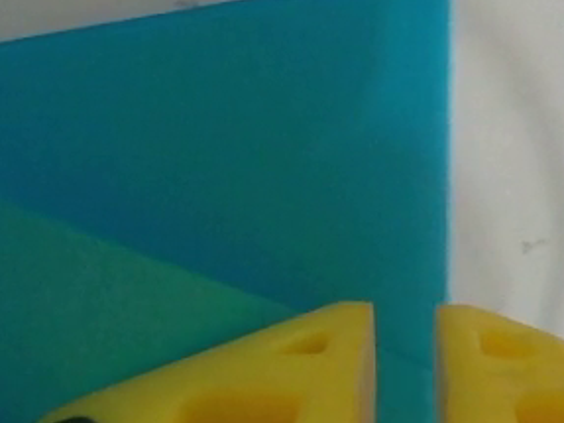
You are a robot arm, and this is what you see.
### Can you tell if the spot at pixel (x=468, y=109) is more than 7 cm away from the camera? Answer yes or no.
yes

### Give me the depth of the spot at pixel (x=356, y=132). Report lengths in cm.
Approximately 8.9 cm.

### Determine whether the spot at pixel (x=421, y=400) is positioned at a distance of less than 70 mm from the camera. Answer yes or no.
no

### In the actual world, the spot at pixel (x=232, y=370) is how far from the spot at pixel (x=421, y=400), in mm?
Roughly 45 mm.

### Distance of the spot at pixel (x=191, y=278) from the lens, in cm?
Approximately 7.8 cm.

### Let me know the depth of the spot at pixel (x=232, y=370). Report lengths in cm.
It's roughly 7.7 cm from the lens.

